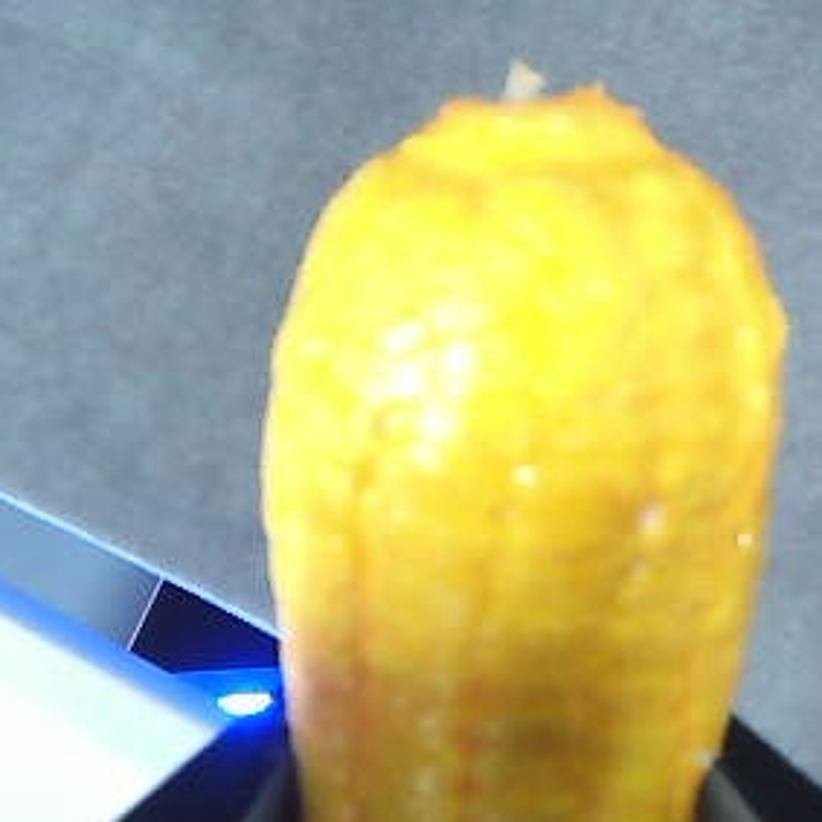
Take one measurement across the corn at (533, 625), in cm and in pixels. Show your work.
Actual size ≈ 3.8 cm
Edge pixels: (280, 625), (750, 625)
Size in the image = 750 - 280 = 470 px
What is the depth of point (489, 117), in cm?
10.4
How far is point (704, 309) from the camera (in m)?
0.096
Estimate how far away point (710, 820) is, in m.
0.109
